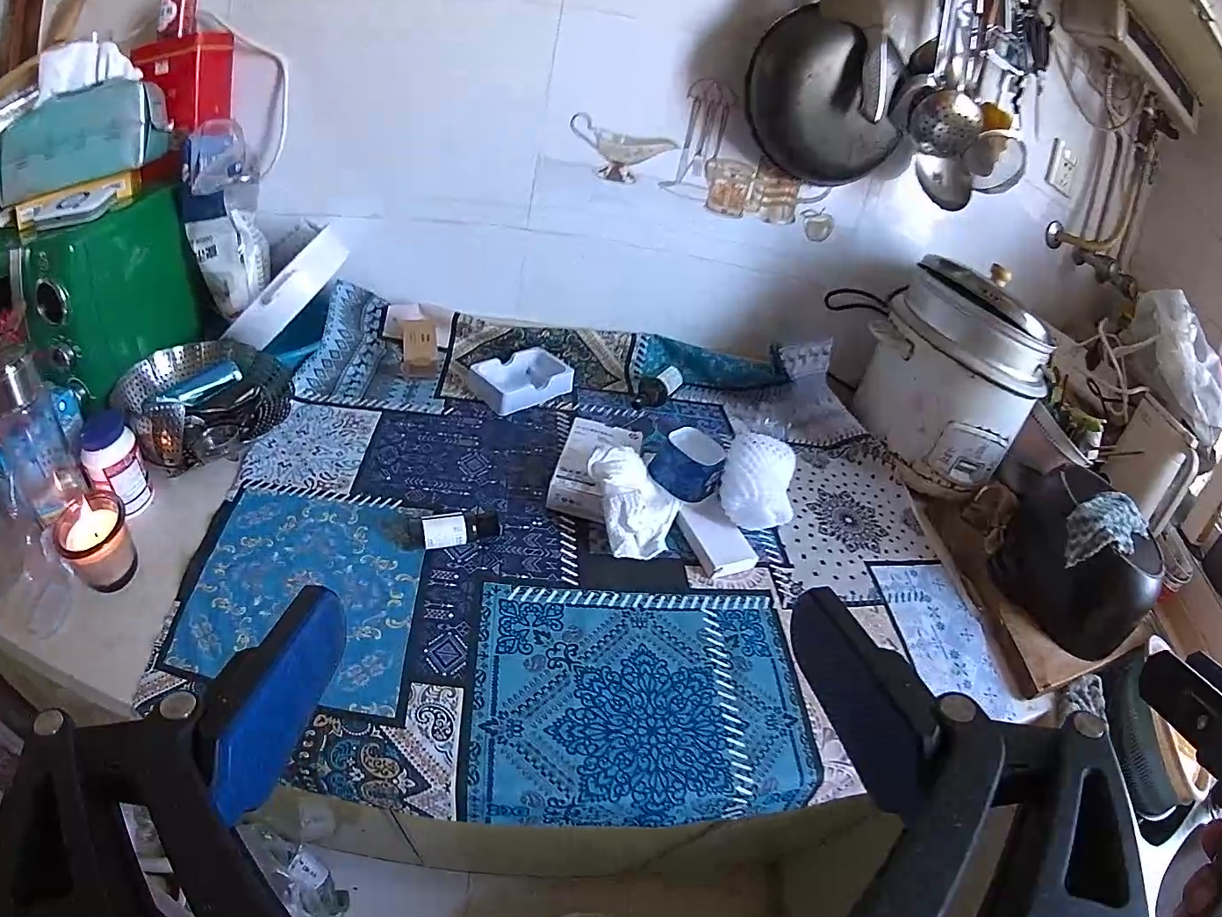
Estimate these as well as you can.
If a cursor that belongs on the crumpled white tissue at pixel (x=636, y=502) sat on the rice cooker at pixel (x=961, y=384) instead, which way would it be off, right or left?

right

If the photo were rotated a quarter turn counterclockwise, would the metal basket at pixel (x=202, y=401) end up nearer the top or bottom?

bottom

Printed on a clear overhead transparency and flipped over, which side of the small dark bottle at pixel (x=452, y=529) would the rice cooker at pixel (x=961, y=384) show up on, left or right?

left

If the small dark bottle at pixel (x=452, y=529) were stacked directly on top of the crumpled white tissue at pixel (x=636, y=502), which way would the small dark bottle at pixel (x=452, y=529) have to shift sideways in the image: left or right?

right

